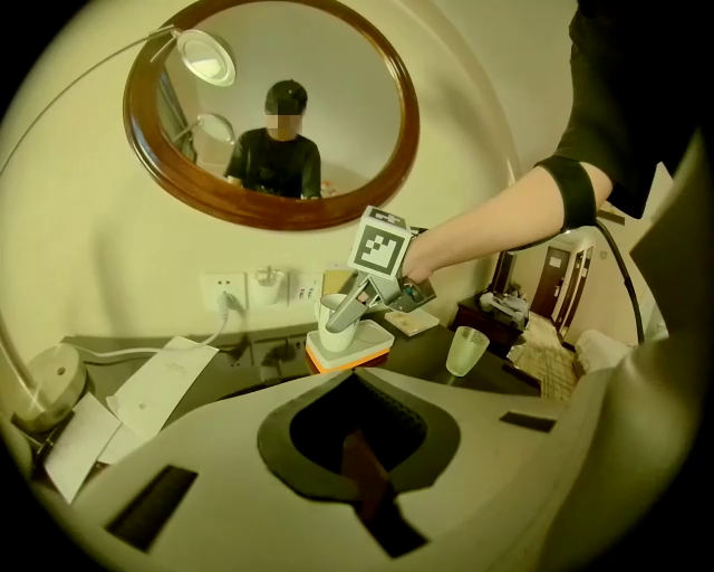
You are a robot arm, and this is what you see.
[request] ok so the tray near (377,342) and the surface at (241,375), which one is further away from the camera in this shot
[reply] The tray near (377,342) is the more distant one.
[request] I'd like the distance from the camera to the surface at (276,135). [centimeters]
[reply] The surface at (276,135) sits about 27.1 cm away.
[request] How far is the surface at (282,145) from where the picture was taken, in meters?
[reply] That's 0.286 m.
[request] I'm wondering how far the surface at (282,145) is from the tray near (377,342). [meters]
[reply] Straight line: 0.475 m.
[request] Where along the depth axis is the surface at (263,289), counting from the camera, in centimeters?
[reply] The surface at (263,289) sits about 31.0 cm away.
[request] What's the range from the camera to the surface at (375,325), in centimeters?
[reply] Maybe 42.1 cm.
